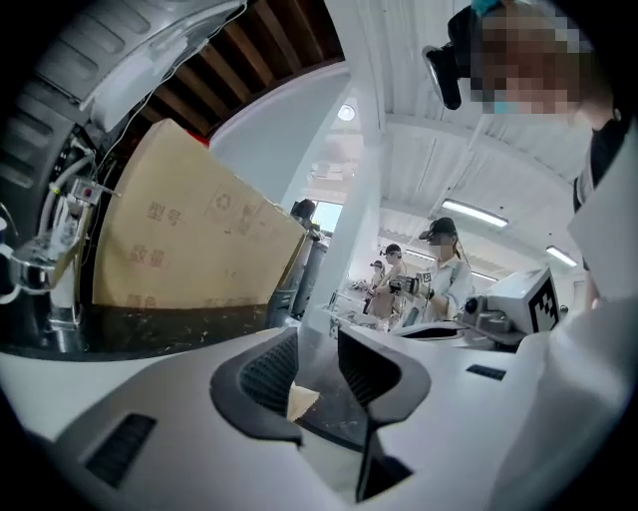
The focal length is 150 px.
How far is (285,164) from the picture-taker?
2.476 ft

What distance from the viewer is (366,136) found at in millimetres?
1420

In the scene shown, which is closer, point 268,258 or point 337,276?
point 268,258

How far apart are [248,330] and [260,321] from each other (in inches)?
2.48

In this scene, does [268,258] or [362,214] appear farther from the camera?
[362,214]

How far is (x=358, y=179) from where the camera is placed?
4.929 feet

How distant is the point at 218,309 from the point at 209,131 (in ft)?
6.000

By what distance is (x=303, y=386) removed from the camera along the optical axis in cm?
19.0

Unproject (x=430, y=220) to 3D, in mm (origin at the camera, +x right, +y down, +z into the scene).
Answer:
(1979, -633, 2307)

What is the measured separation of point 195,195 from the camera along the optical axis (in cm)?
20.3

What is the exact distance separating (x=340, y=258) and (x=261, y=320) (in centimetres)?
109.6

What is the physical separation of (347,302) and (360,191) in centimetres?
111.3

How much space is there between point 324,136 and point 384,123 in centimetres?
96.5

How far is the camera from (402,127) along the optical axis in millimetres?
1177

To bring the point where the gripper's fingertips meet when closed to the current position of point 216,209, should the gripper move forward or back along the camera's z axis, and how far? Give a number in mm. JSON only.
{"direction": "forward", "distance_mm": 137}

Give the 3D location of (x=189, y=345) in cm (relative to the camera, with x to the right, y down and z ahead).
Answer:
(-19.9, 13.9, 16.8)

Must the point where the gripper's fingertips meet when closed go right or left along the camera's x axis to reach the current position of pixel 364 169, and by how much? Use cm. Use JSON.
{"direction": "right", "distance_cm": 49.0}

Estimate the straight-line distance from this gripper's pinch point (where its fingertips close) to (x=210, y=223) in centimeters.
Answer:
28.0

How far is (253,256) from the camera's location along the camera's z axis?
0.384 meters

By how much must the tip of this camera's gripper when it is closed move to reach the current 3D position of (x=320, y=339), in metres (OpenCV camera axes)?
(-0.006, 0.178, 0.271)

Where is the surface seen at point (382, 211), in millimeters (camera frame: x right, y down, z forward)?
(1414, -1000, 3177)

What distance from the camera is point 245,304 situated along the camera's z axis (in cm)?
43.1

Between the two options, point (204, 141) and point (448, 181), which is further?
point (448, 181)

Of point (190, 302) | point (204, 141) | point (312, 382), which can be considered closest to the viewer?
point (312, 382)

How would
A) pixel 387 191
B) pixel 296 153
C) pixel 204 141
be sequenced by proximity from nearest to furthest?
pixel 204 141 < pixel 296 153 < pixel 387 191

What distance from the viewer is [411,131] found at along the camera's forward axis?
3.852 ft

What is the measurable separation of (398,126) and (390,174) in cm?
104.9
